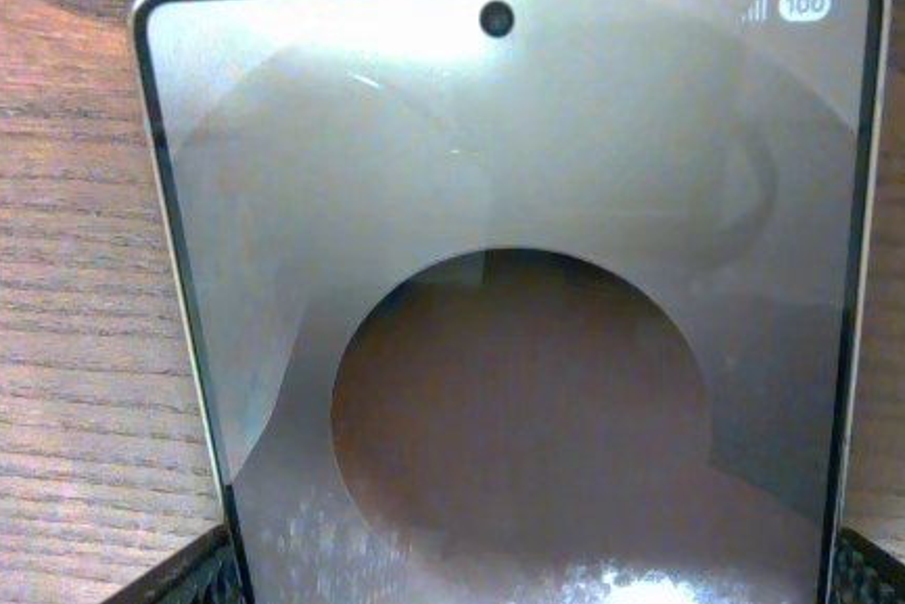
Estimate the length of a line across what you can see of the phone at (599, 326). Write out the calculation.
True span ≈ 8.3 cm
Edges: (187, 326), (860, 326)
Span in the image = 860 - 187 = 673 px
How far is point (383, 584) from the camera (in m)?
0.093
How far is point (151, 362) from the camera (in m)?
0.089
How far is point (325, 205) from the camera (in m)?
0.077
